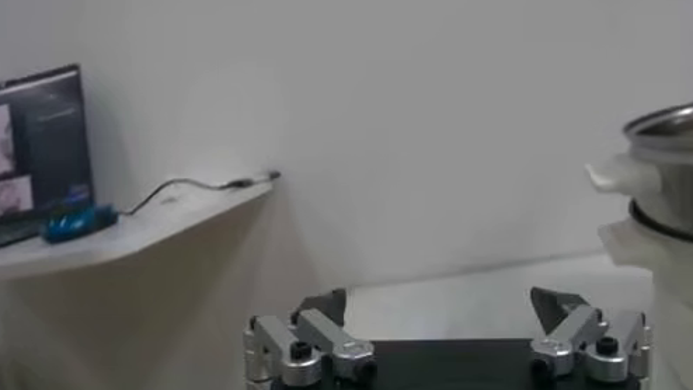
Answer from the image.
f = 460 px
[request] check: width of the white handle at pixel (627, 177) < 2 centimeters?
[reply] no
